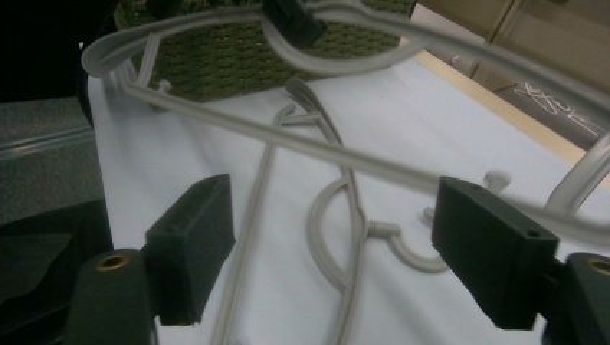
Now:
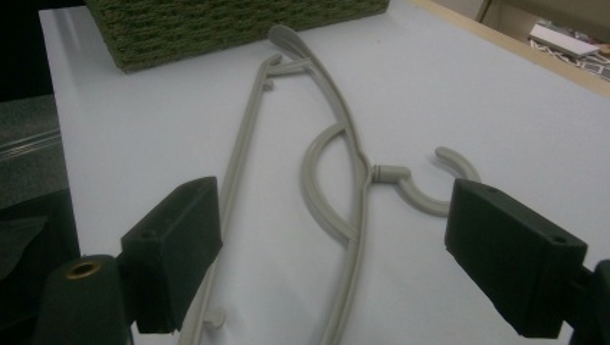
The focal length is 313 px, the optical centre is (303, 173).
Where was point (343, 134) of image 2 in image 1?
[345, 188]
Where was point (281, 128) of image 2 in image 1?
[292, 178]
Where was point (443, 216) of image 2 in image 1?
[426, 272]
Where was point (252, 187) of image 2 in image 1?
[266, 233]
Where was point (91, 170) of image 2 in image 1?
[127, 206]
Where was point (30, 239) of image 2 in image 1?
[56, 255]
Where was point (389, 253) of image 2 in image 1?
[378, 302]
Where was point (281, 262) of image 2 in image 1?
[288, 304]
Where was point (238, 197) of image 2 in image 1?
[253, 242]
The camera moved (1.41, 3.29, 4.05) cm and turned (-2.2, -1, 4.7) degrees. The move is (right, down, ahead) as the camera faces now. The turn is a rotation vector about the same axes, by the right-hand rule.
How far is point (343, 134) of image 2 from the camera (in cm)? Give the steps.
In image 1: (345, 188)
Lens distortion: small
Without the rotation = (345, 188) rotated by (2.2, 1, -4.7) degrees = (351, 172)
Shift in y = 172 − 134 = 38 px
Pixels from centre = 172 − 173 = -1 px
Depth = (focal length × move down − pixels from centre × move ahead) ÷ shift = (313 × 3.29 − (-1) × 4.05) ÷ 38 = (1029.77 − (-4.05)) ÷ 38 = 1033.82 ÷ 38 = 27.2 cm
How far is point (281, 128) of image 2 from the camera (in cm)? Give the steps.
In image 1: (292, 178)
Lens distortion: small
Without the rotation = (292, 178) rotated by (2.2, 1, -4.7) degrees = (297, 167)
Shift in y = 167 − 128 = 39 px
Pixels from centre = 167 − 173 = -6 px
Depth = (focal length × move down − pixels from centre × move ahead) ÷ shift = (313 × 3.29 − (-6) × 4.05) ÷ 39 = (1029.77 − (-24.3)) ÷ 39 = 1054.07 ÷ 39 = 27.0 cm
